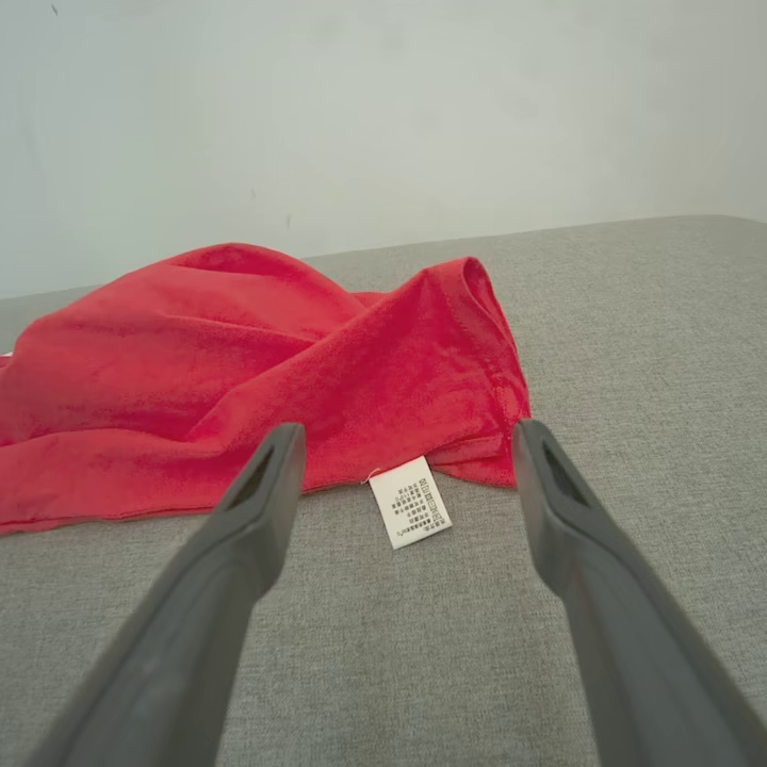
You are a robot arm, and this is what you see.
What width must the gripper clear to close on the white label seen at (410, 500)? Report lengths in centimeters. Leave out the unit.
2.5
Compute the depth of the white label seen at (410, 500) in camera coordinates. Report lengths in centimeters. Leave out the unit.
21.1
